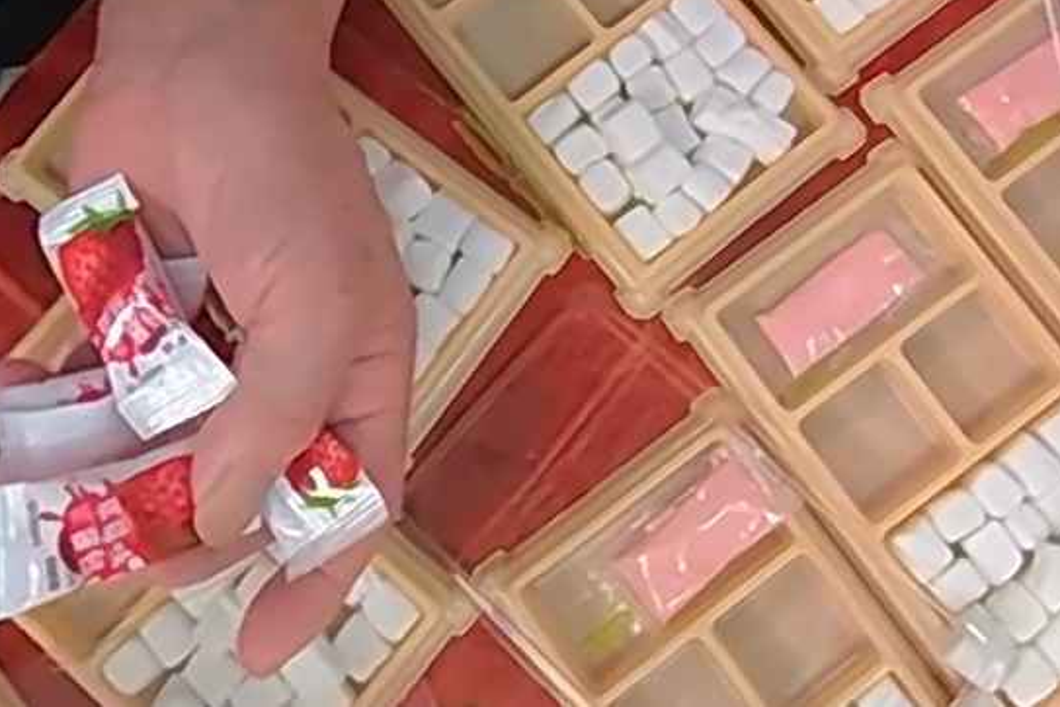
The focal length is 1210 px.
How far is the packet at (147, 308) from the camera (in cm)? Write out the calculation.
Edge pixels: (68, 196), (190, 422)
True size ≈ 5.6 cm
Size in pixels = √((190 − 68)² + (422 − 196)²) = 257 px
Depth = focal length × true size ÷ size in pixels = 1210 × 5.6 ÷ 257 = 26.4 cm
